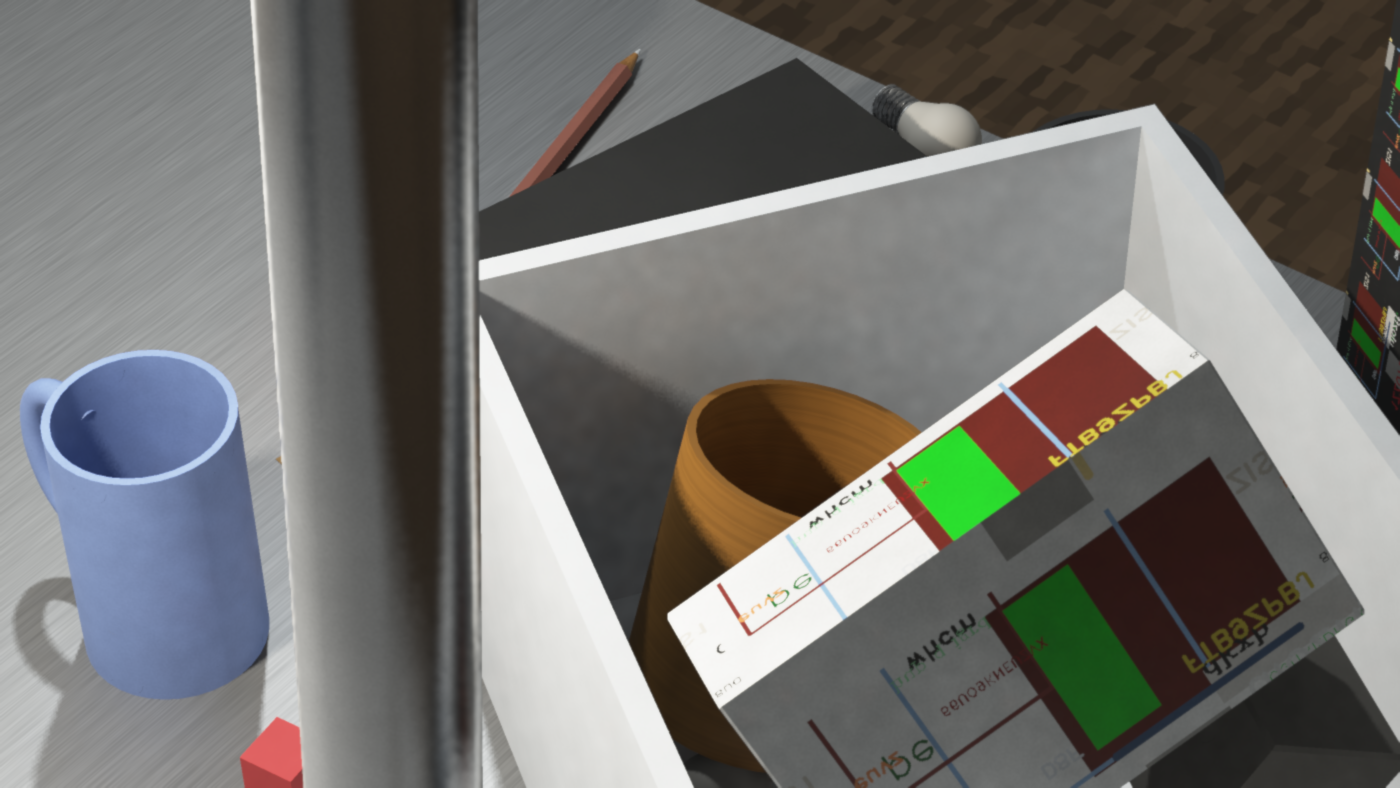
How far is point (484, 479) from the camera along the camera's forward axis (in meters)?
1.036

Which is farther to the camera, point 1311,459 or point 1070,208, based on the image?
point 1070,208

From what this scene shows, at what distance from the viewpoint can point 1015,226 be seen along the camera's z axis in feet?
3.628

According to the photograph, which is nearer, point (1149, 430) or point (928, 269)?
point (1149, 430)

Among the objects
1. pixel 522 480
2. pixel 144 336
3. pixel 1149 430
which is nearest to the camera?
pixel 1149 430

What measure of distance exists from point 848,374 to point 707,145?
0.624ft

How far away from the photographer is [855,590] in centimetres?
85.3

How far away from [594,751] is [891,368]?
22.9 cm

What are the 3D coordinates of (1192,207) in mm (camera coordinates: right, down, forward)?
(165, -63, 1069)

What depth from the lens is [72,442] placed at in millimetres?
1110

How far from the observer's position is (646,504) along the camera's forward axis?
1.135m

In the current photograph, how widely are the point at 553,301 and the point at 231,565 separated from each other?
0.154 meters

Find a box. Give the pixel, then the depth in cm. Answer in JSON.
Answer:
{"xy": [1027, 583], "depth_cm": 85.4}

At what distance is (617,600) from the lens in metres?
1.163

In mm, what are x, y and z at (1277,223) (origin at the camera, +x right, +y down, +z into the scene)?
(478, -141, 2640)

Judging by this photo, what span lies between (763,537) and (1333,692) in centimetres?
18.9

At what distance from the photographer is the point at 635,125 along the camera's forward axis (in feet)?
4.497

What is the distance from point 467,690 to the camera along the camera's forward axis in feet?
2.368

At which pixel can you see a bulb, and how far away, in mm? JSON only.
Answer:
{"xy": [926, 122], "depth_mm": 1325}
